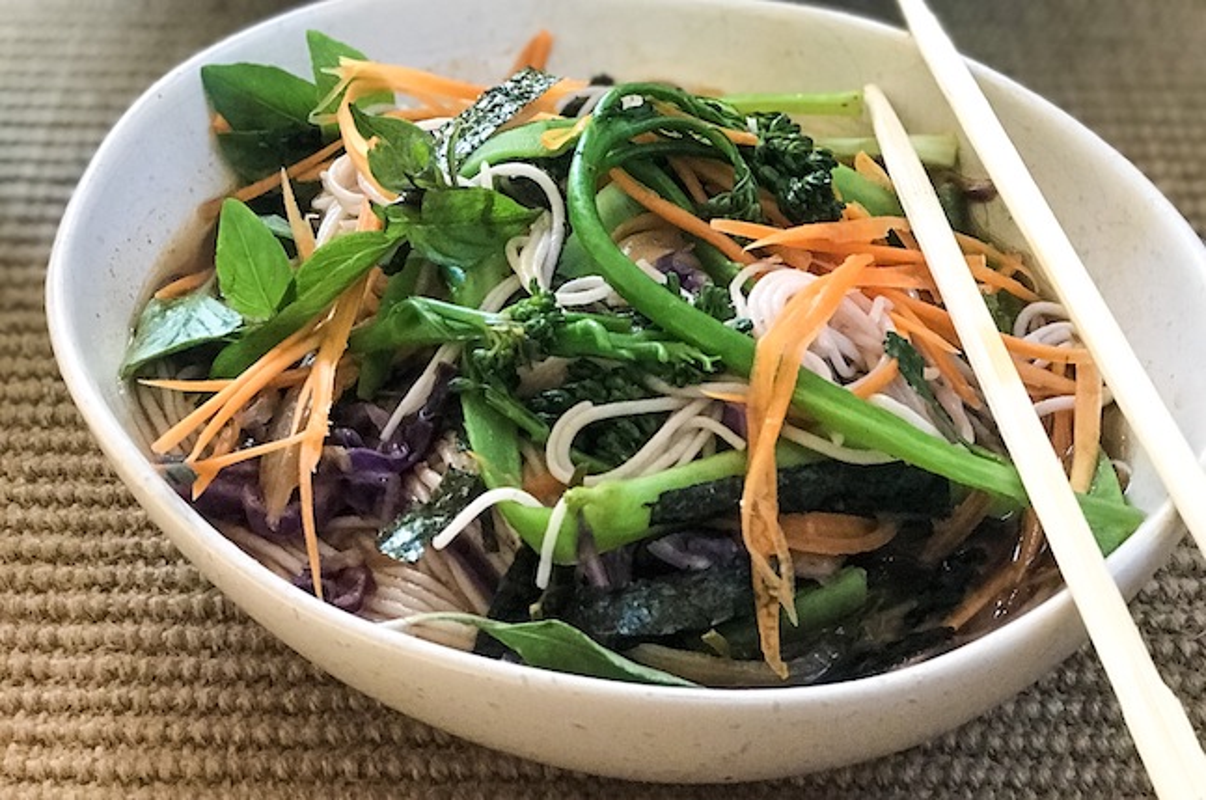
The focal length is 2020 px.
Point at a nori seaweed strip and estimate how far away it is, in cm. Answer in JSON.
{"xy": [819, 495], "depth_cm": 34.7}
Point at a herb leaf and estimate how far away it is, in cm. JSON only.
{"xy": [560, 648], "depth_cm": 32.5}
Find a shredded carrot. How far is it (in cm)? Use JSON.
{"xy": [765, 439], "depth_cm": 34.0}
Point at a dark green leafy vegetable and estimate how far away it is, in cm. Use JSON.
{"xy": [740, 347], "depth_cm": 34.8}
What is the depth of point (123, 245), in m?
0.396
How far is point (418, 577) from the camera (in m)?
0.355
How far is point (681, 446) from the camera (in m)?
0.349
